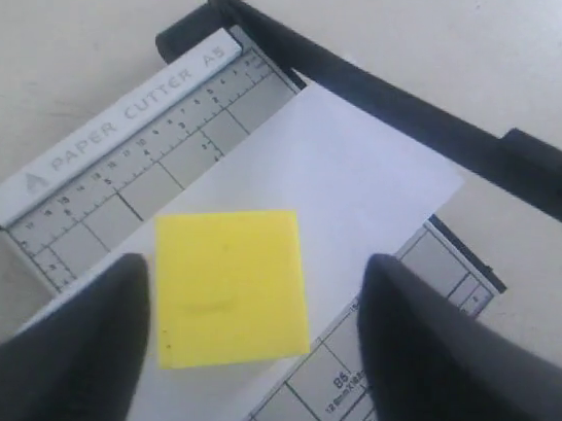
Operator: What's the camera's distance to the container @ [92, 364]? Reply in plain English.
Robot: I can't tell, because I don't see any container.
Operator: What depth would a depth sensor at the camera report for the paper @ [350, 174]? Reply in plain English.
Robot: The paper @ [350, 174] sits about 290 millimeters away.
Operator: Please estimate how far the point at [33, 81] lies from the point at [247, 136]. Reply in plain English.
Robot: Somewhere around 140 millimeters.
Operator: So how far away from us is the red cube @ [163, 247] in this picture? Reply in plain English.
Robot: This photo doesn't show any red cube.
